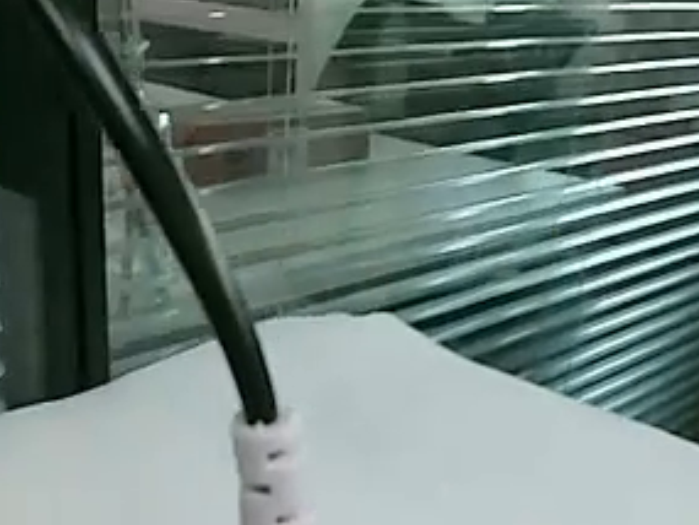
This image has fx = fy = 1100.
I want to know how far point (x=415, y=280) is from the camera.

84cm

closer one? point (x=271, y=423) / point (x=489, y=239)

Point (x=271, y=423)

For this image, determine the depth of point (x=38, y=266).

55cm

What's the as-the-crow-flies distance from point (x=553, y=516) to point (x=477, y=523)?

3cm

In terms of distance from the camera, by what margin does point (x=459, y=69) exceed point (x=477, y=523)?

41cm

